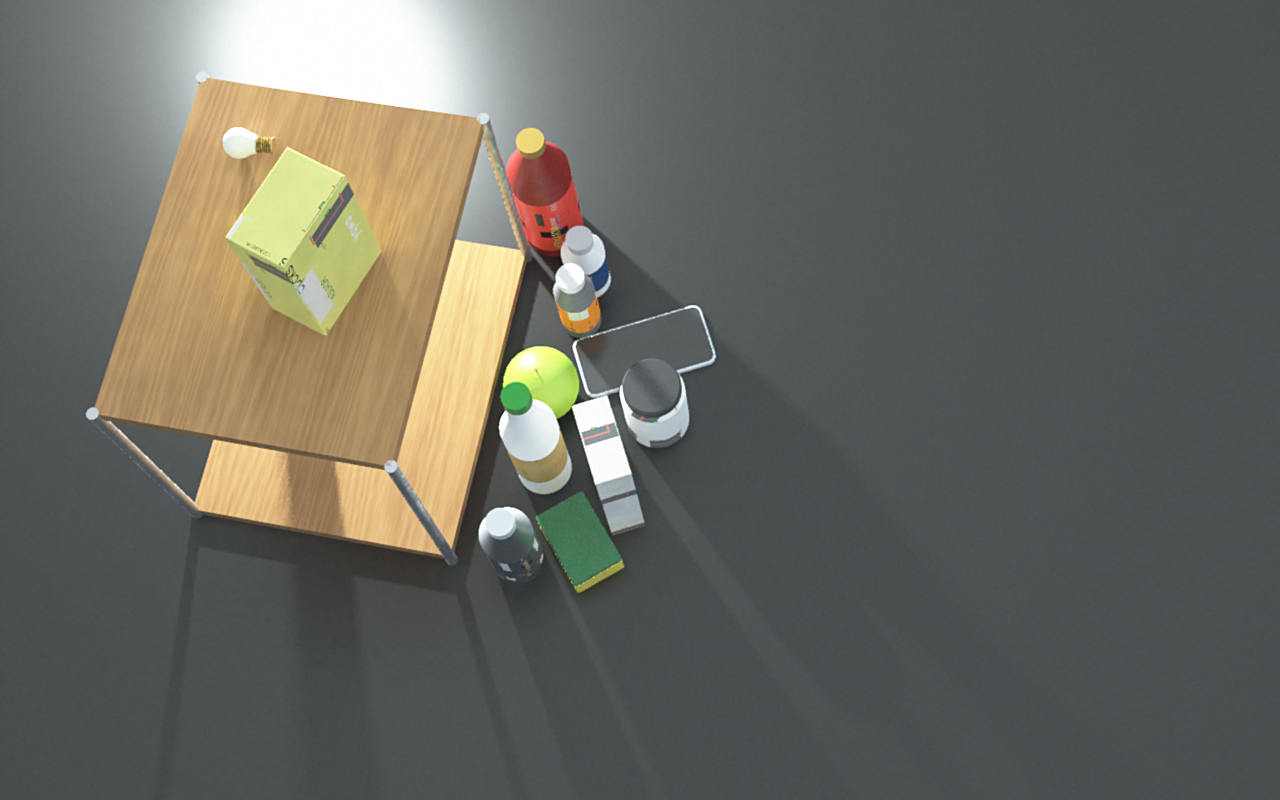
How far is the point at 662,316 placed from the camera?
2075 millimetres

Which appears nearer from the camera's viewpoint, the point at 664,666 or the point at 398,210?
the point at 398,210

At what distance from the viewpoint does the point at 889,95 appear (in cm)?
216.0

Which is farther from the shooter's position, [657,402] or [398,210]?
[657,402]

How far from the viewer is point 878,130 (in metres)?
2.145

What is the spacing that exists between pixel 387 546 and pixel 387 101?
0.562 metres

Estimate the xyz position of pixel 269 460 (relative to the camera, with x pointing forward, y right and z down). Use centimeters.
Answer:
(204.2, -41.5, 6.8)

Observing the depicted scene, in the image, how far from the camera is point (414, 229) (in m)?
1.779

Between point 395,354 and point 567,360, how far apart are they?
12.49 inches

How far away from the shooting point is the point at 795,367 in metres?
2.049

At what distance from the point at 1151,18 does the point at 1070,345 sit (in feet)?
1.427

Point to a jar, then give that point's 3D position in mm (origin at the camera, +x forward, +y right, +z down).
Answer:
(655, 403), at (1931, 16, 4)

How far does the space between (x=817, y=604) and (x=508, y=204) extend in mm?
546

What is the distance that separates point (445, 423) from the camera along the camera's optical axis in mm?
2041

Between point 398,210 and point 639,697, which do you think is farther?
point 639,697

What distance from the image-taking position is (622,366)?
6.749 ft

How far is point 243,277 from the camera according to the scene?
1775 mm

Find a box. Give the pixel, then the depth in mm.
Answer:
(609,465), 1830 mm

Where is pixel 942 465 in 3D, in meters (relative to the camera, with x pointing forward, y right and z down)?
(1.996, 0.331, 0.072)
